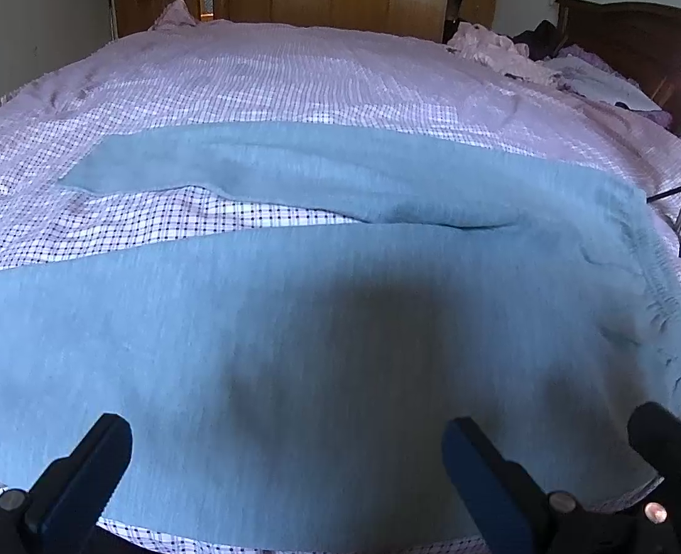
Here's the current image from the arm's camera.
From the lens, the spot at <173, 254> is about 21.8 cm away.
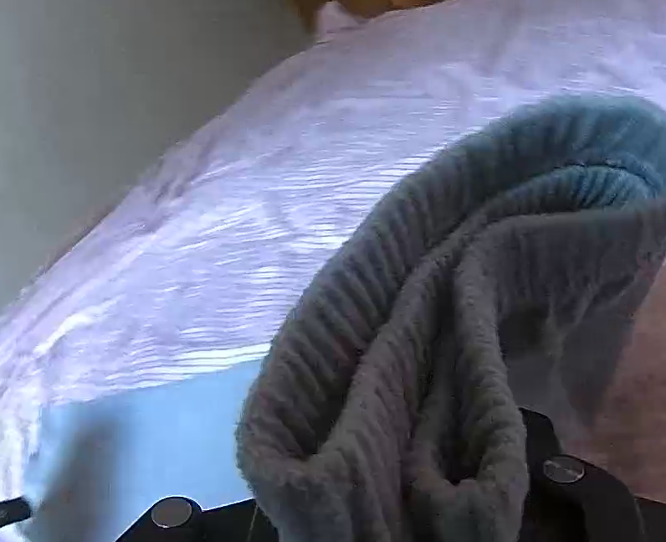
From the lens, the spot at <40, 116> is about 172.7 cm away.
